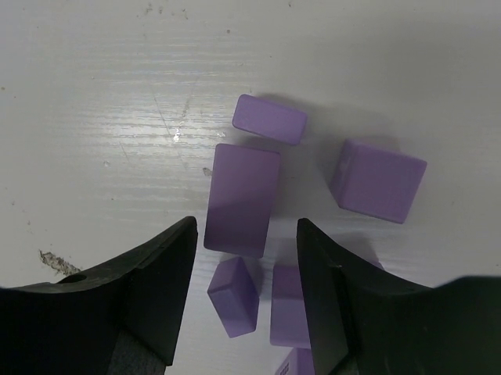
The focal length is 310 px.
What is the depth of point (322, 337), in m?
0.088
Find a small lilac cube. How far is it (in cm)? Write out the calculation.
Pixel: (376, 180)
Endpoints: (336, 168), (415, 194)
Apparent span = sqrt((415 - 336)**2 + (194 - 168)**2) = 83 px
Actual span ~ 3.6 cm
Depth = focal length * actual span / apparent span = 310 * 3.6 / 83 = 13.4 cm
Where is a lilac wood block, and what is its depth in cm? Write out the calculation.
Pixel: (244, 183)
Endpoints: (234, 253), (249, 148)
Apparent span = sqrt((249 - 234)**2 + (253 - 148)**2) = 106 px
Actual span ~ 4.5 cm
Depth = focal length * actual span / apparent span = 310 * 4.5 / 106 = 13.2 cm
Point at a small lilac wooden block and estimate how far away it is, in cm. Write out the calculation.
Pixel: (258, 116)
Endpoints: (236, 109), (303, 130)
Apparent span = sqrt((303 - 236)**2 + (130 - 109)**2) = 70 px
Actual span ~ 2.9 cm
Depth = focal length * actual span / apparent span = 310 * 2.9 / 70 = 12.8 cm
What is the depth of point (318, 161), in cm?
15.9
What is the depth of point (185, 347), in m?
0.195
